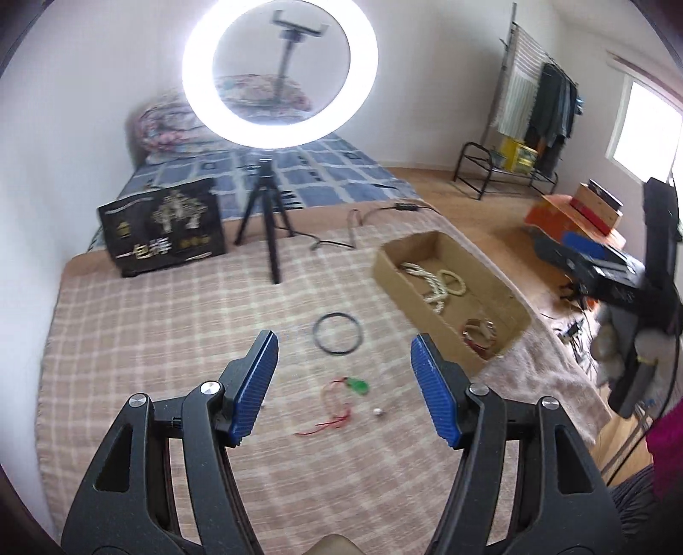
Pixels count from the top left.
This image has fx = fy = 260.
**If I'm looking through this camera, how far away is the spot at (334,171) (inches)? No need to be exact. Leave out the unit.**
35

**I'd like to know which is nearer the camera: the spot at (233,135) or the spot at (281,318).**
spot at (233,135)

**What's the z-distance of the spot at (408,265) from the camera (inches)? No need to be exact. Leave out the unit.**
19

